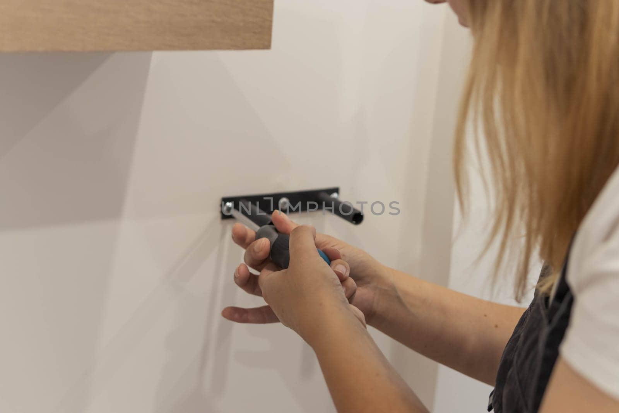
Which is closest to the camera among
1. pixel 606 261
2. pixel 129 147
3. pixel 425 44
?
pixel 606 261

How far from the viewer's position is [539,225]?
0.38 metres

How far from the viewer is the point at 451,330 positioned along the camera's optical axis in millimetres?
660

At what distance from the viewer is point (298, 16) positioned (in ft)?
2.40

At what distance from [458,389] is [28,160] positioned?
704 millimetres

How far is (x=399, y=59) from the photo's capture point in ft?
2.69

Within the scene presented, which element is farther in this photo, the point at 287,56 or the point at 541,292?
the point at 287,56

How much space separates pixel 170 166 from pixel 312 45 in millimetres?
239

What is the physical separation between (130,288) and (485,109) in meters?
0.52

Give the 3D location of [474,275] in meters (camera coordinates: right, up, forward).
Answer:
(0.25, -0.10, 0.87)

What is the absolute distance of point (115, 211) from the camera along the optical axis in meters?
0.70

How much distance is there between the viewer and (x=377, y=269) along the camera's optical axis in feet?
2.24

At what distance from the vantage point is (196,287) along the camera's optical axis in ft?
2.55

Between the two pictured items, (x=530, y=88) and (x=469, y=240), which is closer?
(x=530, y=88)

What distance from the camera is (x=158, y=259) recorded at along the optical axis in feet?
2.43

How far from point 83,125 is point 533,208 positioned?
0.49 m

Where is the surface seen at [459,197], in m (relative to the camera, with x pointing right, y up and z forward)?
(0.11, 0.01, 0.43)

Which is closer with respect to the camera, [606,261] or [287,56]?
[606,261]

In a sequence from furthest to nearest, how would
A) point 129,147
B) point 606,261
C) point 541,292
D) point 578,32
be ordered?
point 129,147, point 541,292, point 578,32, point 606,261

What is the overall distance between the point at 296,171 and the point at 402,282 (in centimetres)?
22

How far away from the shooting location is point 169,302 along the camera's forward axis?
0.76 m

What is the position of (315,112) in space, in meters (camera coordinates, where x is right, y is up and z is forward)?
(0.01, 0.13, 0.79)

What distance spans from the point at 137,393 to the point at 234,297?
0.18 meters
